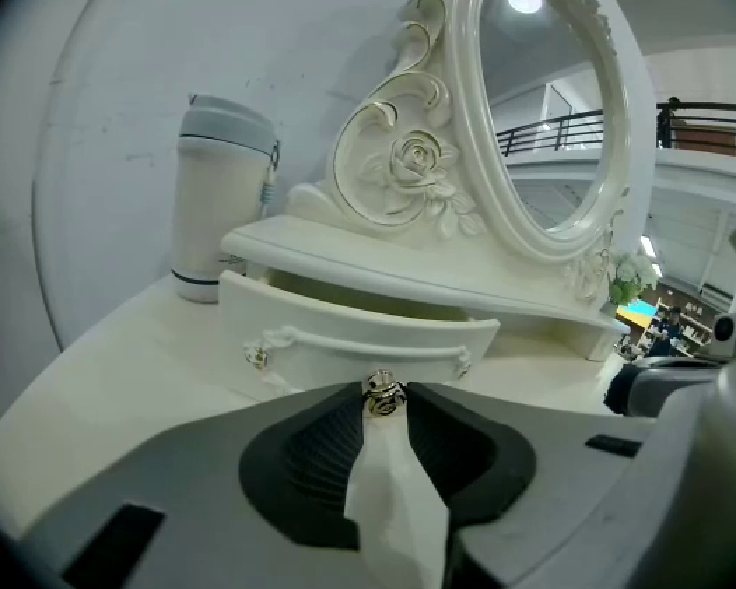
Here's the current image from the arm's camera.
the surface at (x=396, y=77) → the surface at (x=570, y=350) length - 54.1 centimetres
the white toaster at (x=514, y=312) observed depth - White toaster not found
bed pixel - Not in frame
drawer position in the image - (x=349, y=335)
